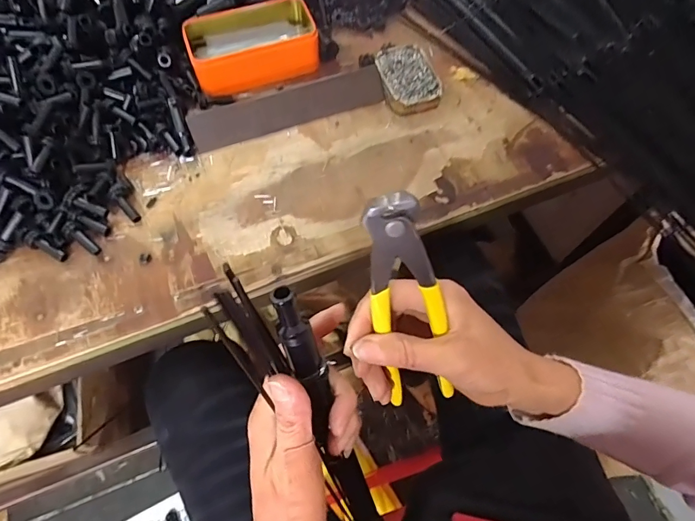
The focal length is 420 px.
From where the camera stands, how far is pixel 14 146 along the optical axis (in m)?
0.40

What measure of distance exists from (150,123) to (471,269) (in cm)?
37.5

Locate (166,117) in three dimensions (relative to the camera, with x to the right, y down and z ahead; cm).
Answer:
(-19.5, -15.4, 45.4)

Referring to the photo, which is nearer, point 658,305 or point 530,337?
point 658,305

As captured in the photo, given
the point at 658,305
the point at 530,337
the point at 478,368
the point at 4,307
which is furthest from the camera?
the point at 530,337

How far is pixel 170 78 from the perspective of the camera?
47.8cm

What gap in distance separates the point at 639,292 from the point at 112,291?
64.2 cm

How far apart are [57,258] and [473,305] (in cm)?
37.3

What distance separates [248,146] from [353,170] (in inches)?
4.65

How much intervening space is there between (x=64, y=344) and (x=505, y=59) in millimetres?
549

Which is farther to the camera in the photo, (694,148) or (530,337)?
(530,337)

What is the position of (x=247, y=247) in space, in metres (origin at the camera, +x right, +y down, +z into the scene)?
(-0.097, -0.013, 0.409)

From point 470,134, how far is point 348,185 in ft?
0.49

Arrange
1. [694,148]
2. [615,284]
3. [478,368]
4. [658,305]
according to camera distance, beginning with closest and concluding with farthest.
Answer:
[478,368] → [694,148] → [658,305] → [615,284]

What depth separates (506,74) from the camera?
1.631 ft

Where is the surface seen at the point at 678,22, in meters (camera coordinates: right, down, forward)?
(0.371, -0.267, 0.472)

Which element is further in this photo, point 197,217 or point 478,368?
point 197,217

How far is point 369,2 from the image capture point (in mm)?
536

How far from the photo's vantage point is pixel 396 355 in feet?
0.83

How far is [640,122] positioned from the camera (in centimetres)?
46.1

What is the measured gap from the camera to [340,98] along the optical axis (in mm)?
485

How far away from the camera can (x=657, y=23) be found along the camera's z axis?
47.4 cm

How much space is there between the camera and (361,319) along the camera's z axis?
0.26 meters
